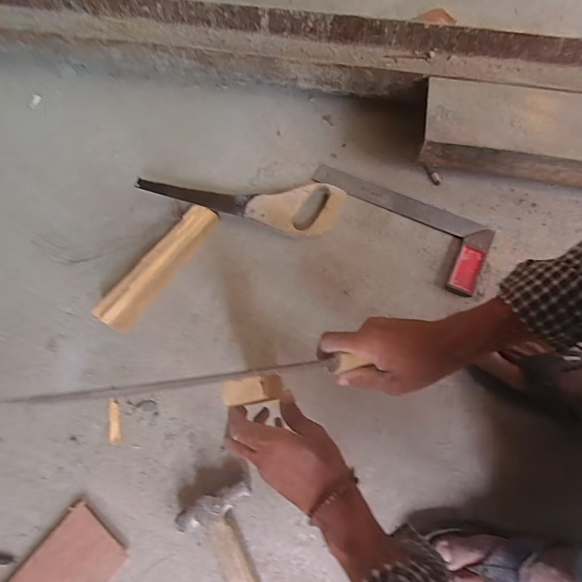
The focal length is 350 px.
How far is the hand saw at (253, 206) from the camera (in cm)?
57.9
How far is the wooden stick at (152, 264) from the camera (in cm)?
54.1
